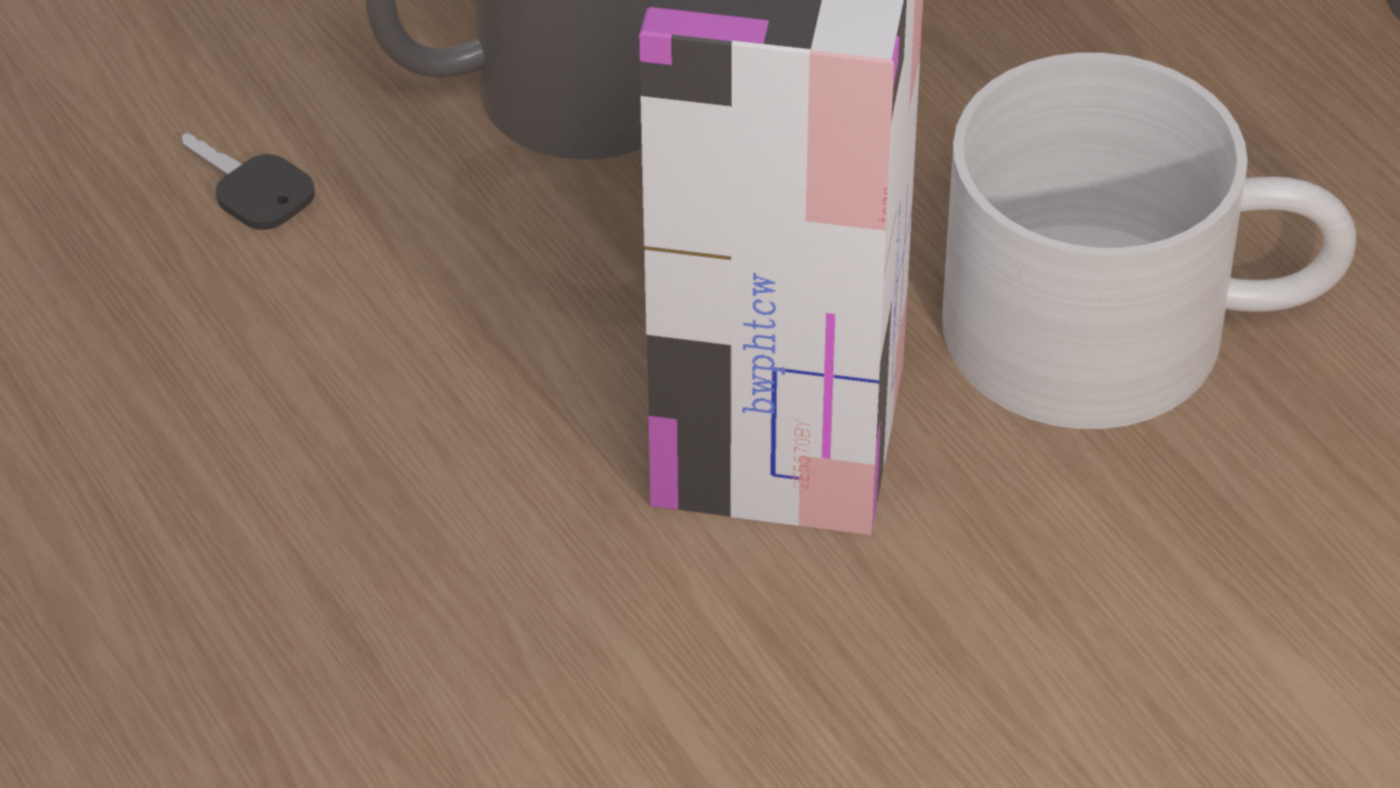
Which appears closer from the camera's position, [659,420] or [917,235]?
[659,420]

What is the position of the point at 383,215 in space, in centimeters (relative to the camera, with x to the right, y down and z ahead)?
(-10.4, -5.8, 115.8)

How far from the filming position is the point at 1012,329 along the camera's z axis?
1.072 metres

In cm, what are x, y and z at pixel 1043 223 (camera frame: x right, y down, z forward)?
(11.1, -5.5, 114.5)

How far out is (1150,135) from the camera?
1110 millimetres

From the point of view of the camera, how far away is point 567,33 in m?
1.134

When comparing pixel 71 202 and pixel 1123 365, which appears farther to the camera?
pixel 71 202

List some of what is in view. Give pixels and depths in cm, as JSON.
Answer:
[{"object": "mug", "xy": [1107, 188], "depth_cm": 113.3}, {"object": "box", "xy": [776, 251], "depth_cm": 98.1}]

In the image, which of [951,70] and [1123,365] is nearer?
[1123,365]

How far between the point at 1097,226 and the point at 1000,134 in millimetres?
62

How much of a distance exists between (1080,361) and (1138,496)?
0.045 m

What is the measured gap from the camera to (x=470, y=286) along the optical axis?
1.136 m

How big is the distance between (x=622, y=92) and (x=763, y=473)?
6.57 inches

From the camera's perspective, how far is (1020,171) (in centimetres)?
112.3

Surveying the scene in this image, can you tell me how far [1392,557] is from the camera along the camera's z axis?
41.63 inches

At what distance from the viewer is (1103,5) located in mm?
1226

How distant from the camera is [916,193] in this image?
1.163 m

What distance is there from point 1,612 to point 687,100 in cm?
26.8
